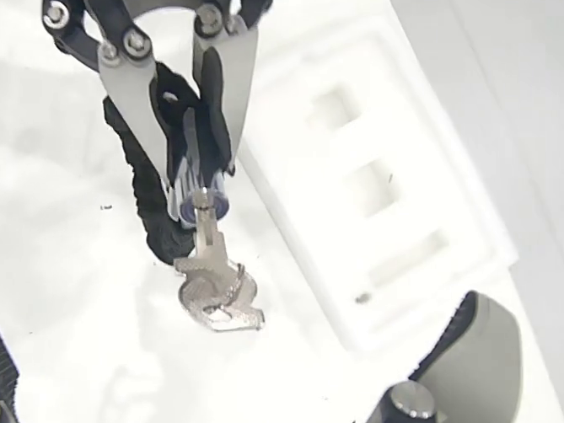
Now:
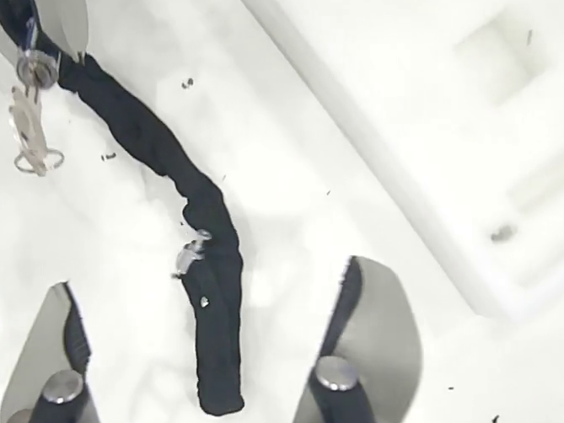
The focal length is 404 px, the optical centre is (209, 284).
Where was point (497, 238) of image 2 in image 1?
[359, 300]
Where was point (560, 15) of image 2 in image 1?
[411, 167]
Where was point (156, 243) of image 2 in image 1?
[131, 275]
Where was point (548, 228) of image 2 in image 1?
[391, 298]
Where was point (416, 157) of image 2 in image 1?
[315, 243]
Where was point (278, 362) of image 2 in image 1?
[210, 372]
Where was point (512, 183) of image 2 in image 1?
[371, 267]
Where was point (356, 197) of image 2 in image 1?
[275, 262]
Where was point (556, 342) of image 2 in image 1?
[396, 374]
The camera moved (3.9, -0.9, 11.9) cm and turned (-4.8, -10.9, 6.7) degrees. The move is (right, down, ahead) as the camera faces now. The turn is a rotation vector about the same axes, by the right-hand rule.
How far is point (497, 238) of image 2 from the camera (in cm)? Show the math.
Same point in image 1: (359, 300)
Lens distortion: too large to triangulate
Estimated depth ≈ 25.9 cm
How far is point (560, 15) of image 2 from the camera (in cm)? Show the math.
Same point in image 1: (411, 167)
Lens distortion: too large to triangulate
Estimated depth ≈ 24.3 cm
